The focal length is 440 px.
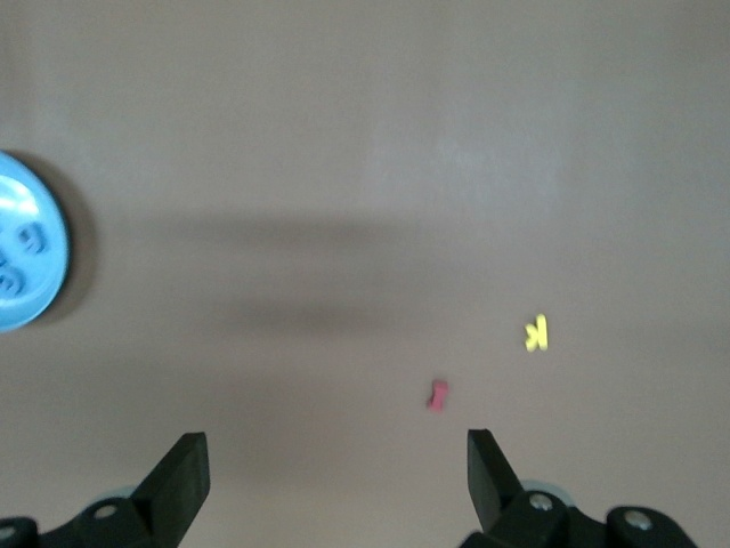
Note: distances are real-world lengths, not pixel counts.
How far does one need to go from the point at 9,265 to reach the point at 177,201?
20.9cm

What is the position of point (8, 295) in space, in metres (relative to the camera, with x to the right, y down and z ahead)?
(-0.404, 0.022, 0.492)

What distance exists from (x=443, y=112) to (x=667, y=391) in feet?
1.24

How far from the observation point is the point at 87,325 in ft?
1.64

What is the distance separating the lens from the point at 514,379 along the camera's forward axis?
47.8cm

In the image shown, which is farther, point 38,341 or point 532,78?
point 38,341

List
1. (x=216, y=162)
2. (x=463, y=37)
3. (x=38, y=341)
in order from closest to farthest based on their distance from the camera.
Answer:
1. (x=463, y=37)
2. (x=216, y=162)
3. (x=38, y=341)

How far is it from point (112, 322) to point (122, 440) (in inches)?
5.71

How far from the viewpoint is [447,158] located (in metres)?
0.44

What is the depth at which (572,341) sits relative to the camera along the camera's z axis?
46.6cm

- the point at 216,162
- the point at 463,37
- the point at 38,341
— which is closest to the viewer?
the point at 463,37

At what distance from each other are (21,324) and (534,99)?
587mm

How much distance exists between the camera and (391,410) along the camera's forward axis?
1.617 feet

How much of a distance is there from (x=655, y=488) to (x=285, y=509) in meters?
0.42

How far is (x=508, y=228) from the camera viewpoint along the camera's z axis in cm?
45.1

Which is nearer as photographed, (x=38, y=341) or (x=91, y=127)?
(x=91, y=127)

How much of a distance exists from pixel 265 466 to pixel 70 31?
0.51m

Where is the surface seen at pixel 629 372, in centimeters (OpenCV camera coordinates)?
(28.0, 10.4, 46.8)

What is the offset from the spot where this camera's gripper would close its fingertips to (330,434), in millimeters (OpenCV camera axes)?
(-32, 121, 339)

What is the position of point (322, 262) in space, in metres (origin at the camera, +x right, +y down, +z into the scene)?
(-0.048, -0.015, 0.469)

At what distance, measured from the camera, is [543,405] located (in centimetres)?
48.1

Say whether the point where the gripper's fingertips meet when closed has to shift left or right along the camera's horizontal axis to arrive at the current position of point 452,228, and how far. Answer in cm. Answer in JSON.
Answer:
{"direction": "right", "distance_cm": 9.8}

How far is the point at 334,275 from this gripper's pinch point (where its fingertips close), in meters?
0.31

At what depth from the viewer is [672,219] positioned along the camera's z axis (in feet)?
1.44

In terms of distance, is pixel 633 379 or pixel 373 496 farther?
pixel 373 496

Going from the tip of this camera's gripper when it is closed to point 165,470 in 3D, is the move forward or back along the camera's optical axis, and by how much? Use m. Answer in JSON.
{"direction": "back", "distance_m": 0.042}

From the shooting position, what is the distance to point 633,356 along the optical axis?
465 millimetres
